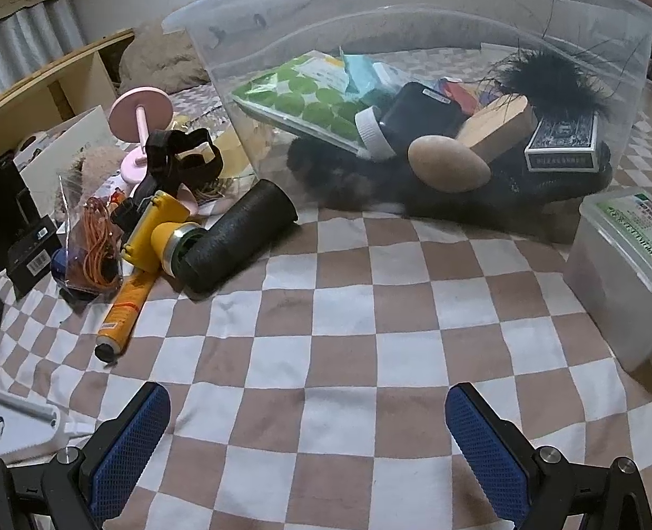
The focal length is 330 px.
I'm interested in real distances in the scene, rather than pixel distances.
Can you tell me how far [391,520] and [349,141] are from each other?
25.6 cm

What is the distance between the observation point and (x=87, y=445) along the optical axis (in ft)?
0.193

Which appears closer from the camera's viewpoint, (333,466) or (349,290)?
(333,466)

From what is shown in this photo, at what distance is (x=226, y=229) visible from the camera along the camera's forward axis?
243 millimetres

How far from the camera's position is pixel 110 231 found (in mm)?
267

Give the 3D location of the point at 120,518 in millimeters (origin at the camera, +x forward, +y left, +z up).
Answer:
(114, 117, -143)

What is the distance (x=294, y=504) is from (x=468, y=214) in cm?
23.0

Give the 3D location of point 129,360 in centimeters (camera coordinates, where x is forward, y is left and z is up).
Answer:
(20.5, 14.8, -7.0)

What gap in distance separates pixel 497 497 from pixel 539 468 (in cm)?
1.5

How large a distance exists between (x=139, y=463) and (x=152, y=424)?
15 mm

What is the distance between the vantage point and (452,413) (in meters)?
0.099

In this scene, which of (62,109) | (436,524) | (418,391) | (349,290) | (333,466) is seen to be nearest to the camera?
(436,524)

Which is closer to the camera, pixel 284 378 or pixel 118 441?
pixel 118 441

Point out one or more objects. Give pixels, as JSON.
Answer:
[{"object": "clear container", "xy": [413, 8]}]

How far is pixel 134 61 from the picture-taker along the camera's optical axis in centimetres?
80.9

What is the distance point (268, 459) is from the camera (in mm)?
142

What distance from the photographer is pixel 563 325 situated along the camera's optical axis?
161mm

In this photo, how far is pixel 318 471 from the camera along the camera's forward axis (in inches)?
5.28
